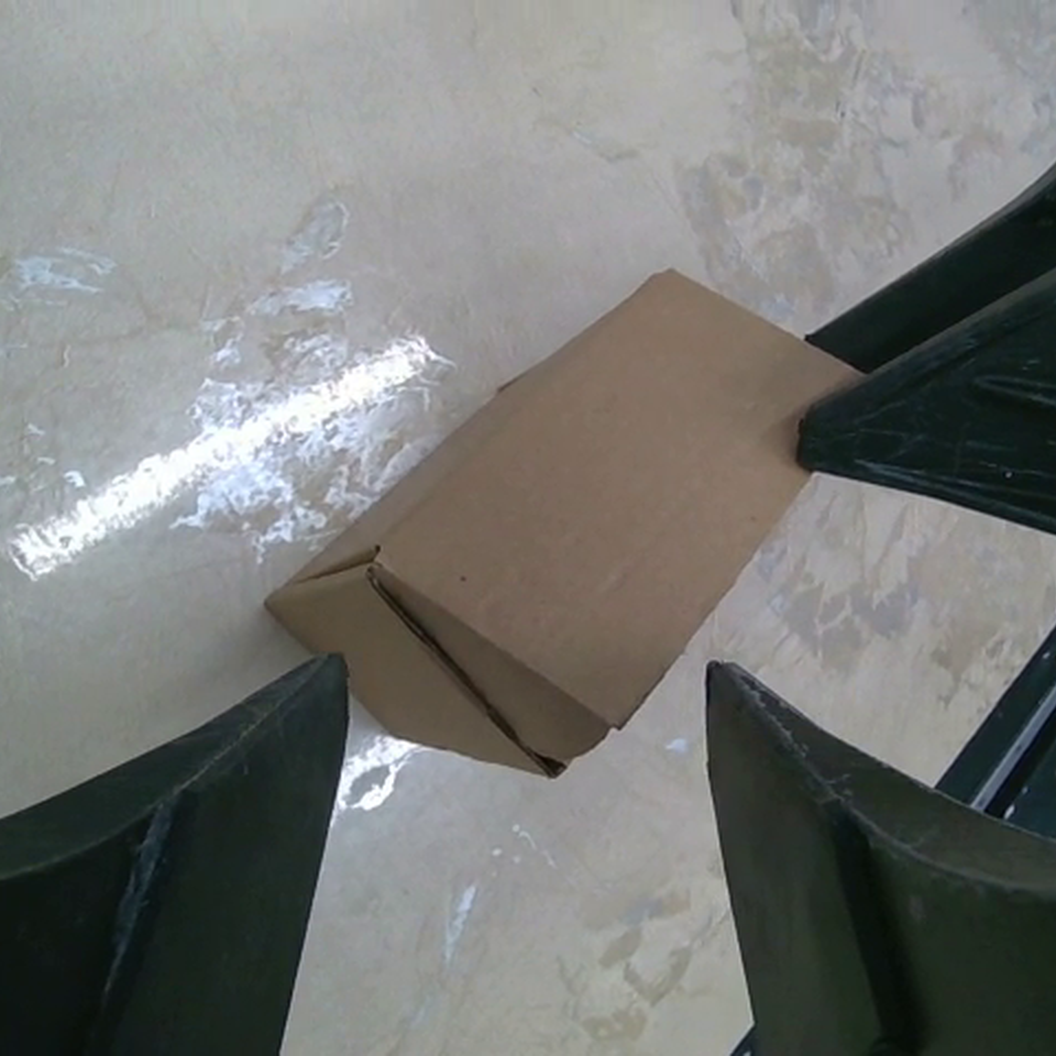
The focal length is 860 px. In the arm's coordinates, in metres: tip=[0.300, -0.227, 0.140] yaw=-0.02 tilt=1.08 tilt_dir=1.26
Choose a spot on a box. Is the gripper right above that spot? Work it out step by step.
Box: pixel (515, 595)
Going straight down, the gripper lands at: (487, 676)
Gap right in the image ≈ 0.003 m
Gap up in the image ≈ 0.015 m
Image right, in the arm's axes = (cos(yaw), sin(yaw)) = (cos(-0.02), sin(-0.02)) = (1.000, -0.020)
Image up, in the arm's axes = (-sin(yaw), cos(yaw)) = (0.020, 1.000)
Move = gap right × image right + gap up × image up = 0.003 × (1.000, -0.020) + 0.015 × (0.020, 1.000) = (0.003, 0.015) m
New position = tip + move = (0.300, -0.227) + (0.003, 0.015) = (0.303, -0.212) m
Length of the move = √(0.003² + 0.015²) = 0.015 m
Lined up (within 0.02 m)? 0.015 < 0.02, so yes
